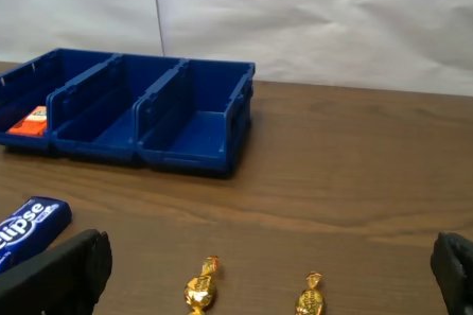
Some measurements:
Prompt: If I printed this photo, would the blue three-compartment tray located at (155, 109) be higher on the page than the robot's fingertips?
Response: yep

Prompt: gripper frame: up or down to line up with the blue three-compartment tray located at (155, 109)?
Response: down

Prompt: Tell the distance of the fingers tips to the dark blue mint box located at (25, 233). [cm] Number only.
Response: 27.7

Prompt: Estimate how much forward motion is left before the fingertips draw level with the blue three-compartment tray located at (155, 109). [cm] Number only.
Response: 27.7

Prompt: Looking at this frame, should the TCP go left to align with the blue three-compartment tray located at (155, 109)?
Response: yep

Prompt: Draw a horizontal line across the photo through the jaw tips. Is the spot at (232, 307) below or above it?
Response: below

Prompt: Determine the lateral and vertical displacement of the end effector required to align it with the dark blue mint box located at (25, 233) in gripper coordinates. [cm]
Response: left by 20.5, then down by 13.5

